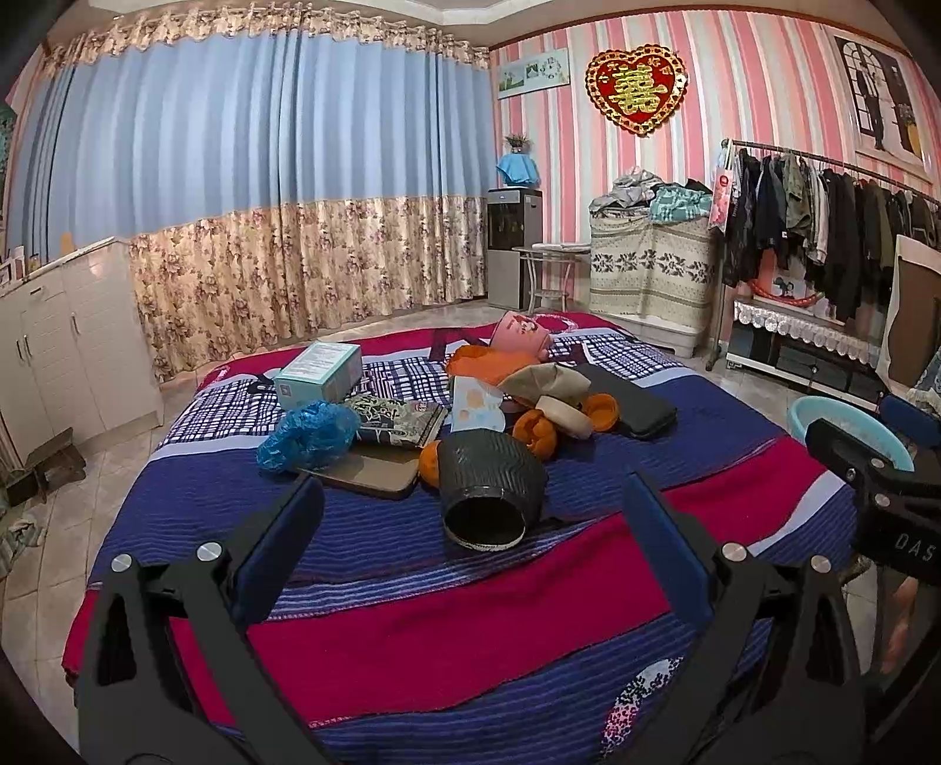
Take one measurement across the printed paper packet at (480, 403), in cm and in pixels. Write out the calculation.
True size ~ 4.9 cm
Edges: (452, 403), (501, 403)
Size in the image = 501 - 452 = 49 px
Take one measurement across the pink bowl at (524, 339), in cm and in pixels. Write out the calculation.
True size ~ 7.6 cm
Edges: (495, 328), (551, 342)
Size in the image = sqrt((551 - 495)**2 + (342 - 328)**2) = 58 px
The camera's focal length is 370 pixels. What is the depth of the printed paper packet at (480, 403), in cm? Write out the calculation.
Depth = focal length * true size / size in the image = 370 * 4.9 / 49 = 37.0 cm
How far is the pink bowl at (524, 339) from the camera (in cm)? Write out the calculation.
Depth = focal length * true size / size in the image = 370 * 7.6 / 58 = 48.5 cm
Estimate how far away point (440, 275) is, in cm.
294.4
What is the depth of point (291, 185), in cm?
190.6
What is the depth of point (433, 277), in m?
2.91
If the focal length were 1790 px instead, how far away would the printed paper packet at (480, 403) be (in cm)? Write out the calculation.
Depth = focal length * true size / size in the image = 1790 * 4.9 / 49 = 179.0 cm
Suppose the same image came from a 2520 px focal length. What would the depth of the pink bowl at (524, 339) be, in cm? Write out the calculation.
Depth = focal length * true size / size in the image = 2520 * 7.6 / 58 = 330.2 cm
